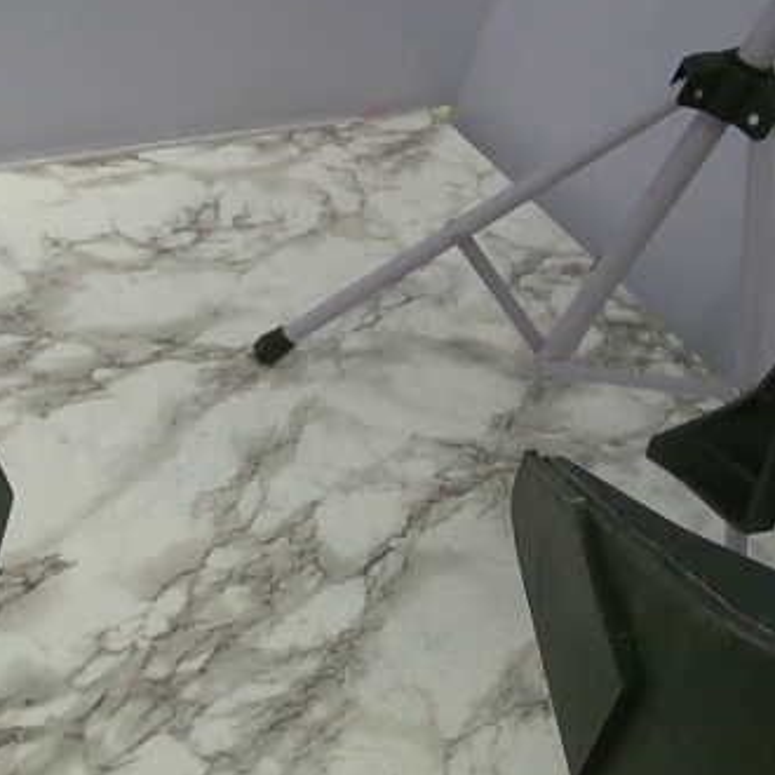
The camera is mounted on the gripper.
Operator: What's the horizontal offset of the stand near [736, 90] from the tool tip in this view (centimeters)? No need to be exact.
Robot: 24 centimeters right
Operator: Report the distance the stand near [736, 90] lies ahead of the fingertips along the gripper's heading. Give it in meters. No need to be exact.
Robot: 0.34 meters
